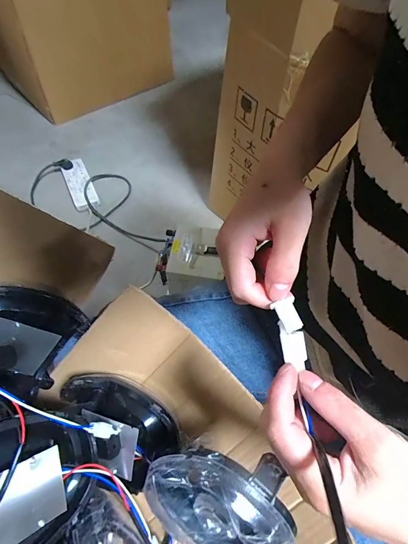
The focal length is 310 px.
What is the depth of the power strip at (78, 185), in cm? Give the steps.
Opposite edges: (74, 159), (94, 207)
True span: about 17.3 cm
Apparent span = sqrt((94 - 74)^2 + (207 - 159)^2) = 52 px
Depth = focal length * true span / apparent span = 310 * 17.3 / 52 = 103.1 cm
